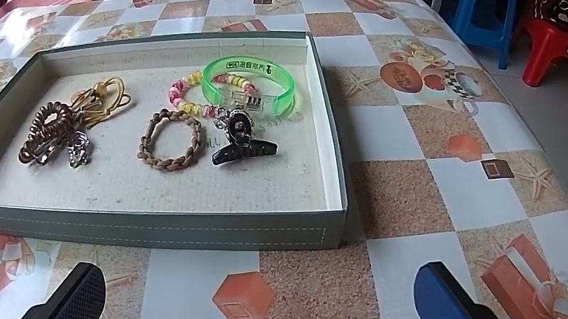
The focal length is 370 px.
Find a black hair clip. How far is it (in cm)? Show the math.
Position in the image: (236, 122)
Edges: (236, 109), (245, 157)
Size in pixels = √((245 − 236)² + (157 − 109)²) = 49 px
Physical size ≈ 3.4 cm
Depth = focal length × physical size / size in pixels = 370 × 3.4 / 49 = 25.7 cm
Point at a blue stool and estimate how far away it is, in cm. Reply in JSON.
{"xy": [494, 36], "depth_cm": 137.3}
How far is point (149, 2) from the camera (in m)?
0.503
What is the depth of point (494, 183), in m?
0.233
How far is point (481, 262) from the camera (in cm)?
19.2
